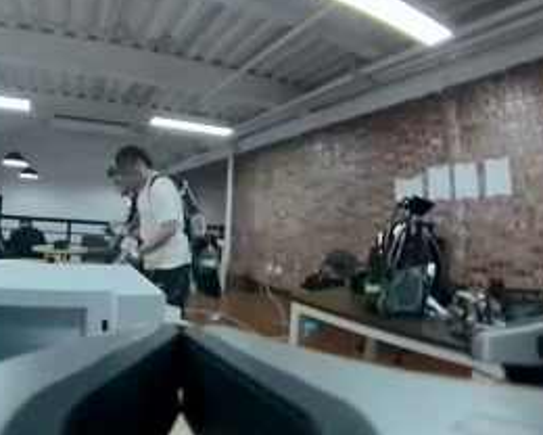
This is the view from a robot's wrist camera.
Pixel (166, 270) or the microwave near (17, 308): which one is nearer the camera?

Pretty sure it's the microwave near (17, 308).

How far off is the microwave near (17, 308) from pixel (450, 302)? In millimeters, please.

roughly 1554 millimeters

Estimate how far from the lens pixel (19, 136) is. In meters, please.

About 3.783 meters from the camera.

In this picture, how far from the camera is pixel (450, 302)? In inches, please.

Looks like 54.3 inches.

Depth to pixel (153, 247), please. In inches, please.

Depth: 67.4 inches.

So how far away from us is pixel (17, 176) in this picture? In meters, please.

Close to 3.879 meters.

